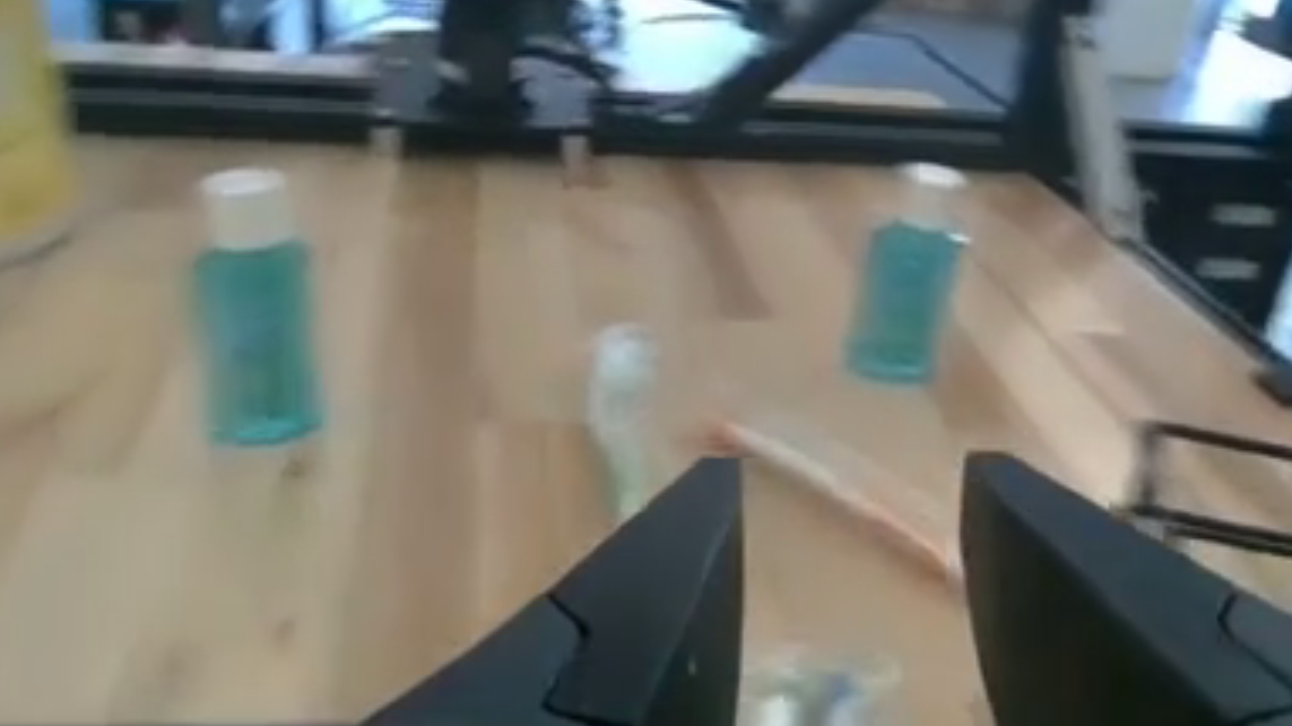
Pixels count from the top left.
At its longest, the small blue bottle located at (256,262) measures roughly 9.3 centimetres.
